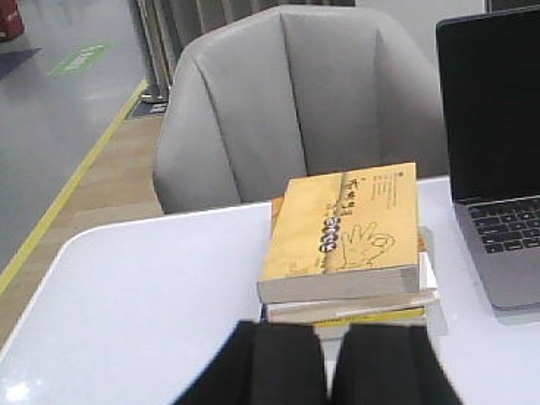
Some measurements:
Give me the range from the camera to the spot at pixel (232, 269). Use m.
Approximately 0.791 meters
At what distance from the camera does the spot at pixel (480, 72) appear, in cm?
Approximately 76.7 centimeters
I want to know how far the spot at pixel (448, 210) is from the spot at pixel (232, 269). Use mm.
Approximately 257 millimeters
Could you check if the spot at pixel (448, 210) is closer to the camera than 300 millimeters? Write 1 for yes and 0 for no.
0
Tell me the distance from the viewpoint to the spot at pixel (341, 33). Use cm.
Approximately 114.2 centimeters
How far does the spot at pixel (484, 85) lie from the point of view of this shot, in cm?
Approximately 77.1 centimeters
